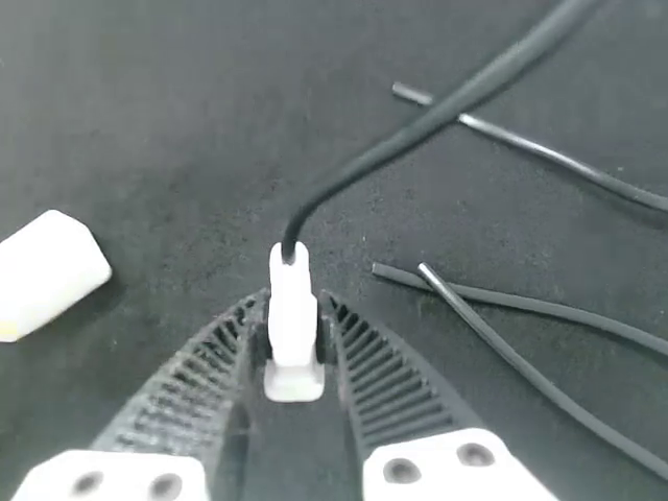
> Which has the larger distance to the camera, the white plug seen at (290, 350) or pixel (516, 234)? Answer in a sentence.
Comparing the white plug seen at (290, 350) with pixel (516, 234), the object at greater depth is pixel (516, 234).
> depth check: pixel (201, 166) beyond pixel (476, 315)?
Yep.
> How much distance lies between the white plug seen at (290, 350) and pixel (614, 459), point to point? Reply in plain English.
Straight-line distance, the white plug seen at (290, 350) to pixel (614, 459): 12.0 cm.
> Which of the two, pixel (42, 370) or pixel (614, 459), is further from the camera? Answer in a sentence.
Between pixel (42, 370) and pixel (614, 459), the one lying at greater depth is pixel (42, 370).
